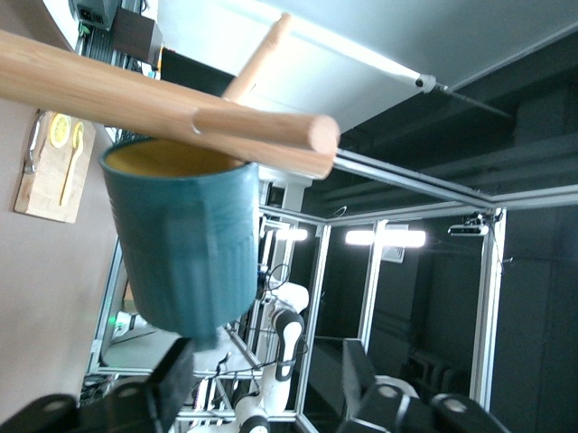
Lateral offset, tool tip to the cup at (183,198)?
left by 3.3cm
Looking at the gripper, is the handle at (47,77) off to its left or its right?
left
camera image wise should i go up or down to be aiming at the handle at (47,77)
up
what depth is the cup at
around 14.1cm
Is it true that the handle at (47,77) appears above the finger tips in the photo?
yes
